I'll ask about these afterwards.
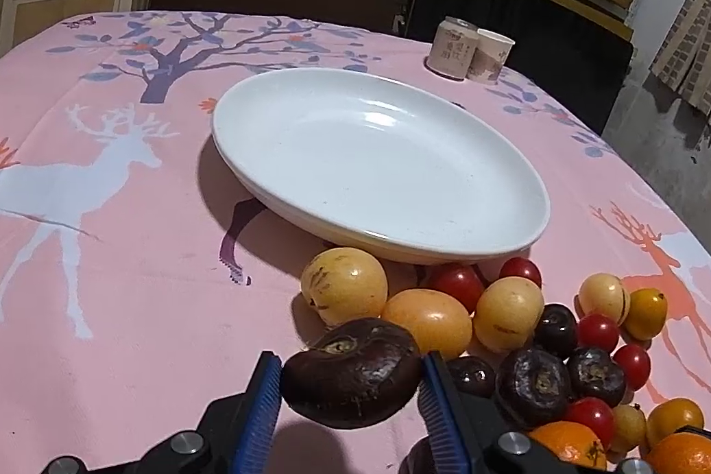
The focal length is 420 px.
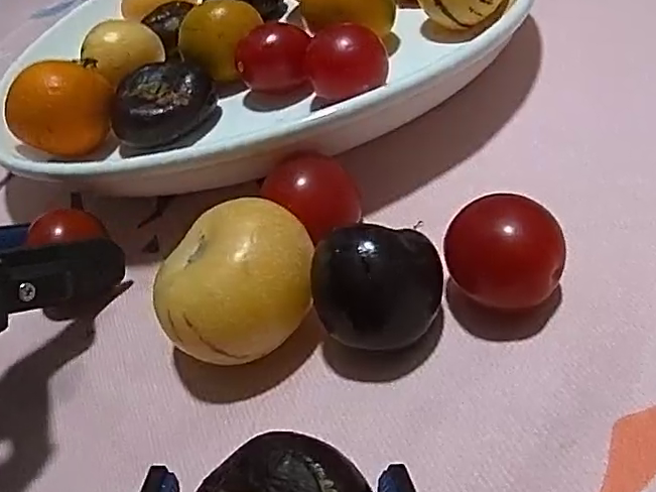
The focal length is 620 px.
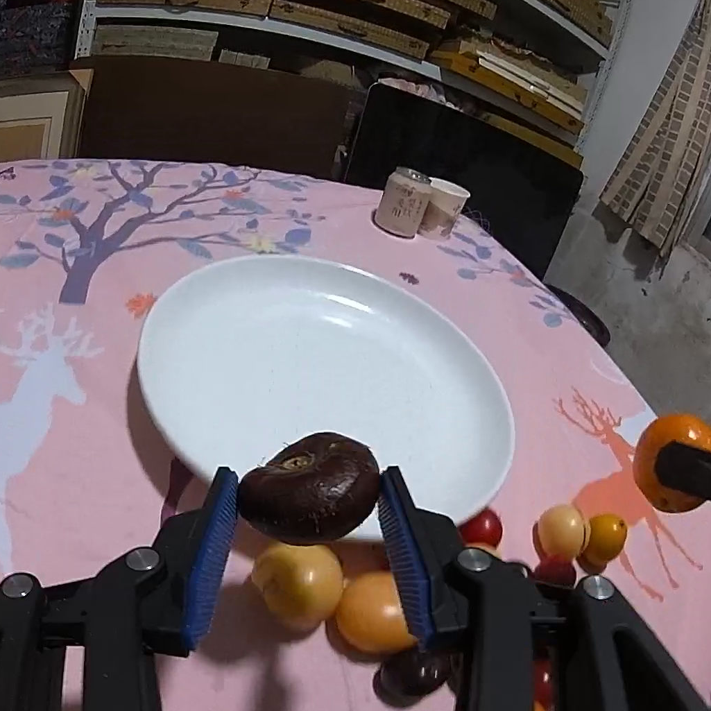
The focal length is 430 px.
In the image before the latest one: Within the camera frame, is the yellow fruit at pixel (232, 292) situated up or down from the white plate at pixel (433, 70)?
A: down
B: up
A
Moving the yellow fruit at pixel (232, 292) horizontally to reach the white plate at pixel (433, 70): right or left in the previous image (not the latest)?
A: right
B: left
A
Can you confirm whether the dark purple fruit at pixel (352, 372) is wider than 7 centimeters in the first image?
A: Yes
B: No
B
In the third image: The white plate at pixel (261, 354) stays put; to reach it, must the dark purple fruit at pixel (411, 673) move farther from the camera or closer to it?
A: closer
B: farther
B
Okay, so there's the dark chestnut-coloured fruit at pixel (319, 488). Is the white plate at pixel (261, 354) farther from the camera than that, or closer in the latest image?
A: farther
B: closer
A
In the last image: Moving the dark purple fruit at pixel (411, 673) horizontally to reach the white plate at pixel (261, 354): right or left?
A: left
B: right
A
